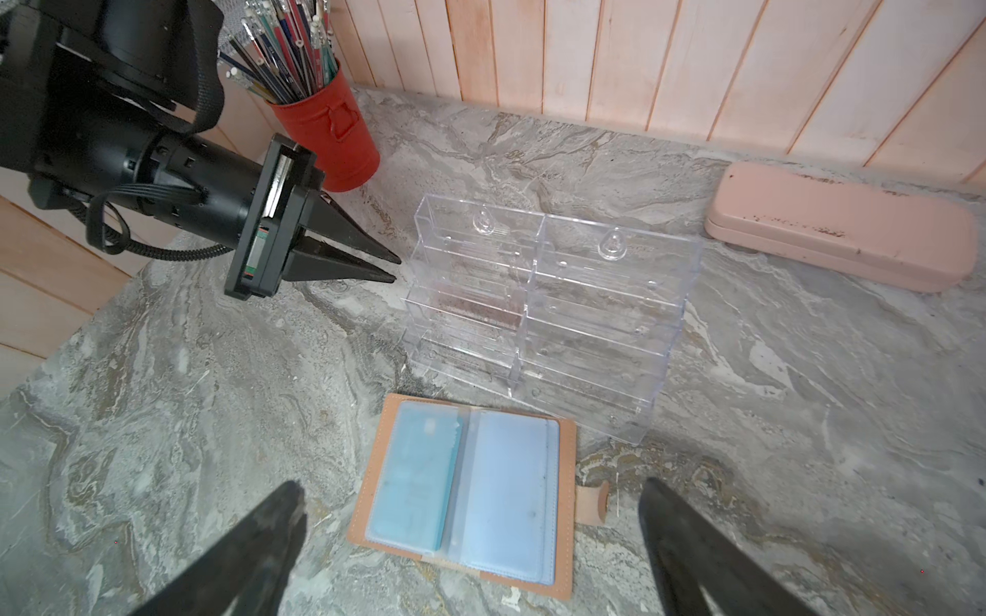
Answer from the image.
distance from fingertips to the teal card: 19 centimeters
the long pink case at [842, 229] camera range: 27 centimeters
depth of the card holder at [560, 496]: 24 centimeters
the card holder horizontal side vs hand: right
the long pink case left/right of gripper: right
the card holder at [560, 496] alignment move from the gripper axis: 6 centimeters right, then 14 centimeters down
